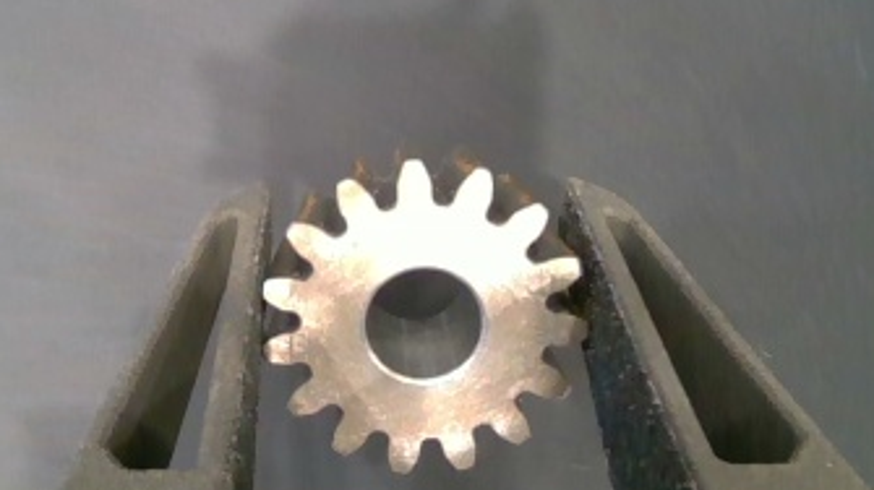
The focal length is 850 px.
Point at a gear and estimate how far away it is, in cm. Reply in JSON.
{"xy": [418, 353], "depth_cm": 11.3}
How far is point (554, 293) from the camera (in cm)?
10.8
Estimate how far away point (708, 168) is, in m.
0.151
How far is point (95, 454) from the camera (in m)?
0.077
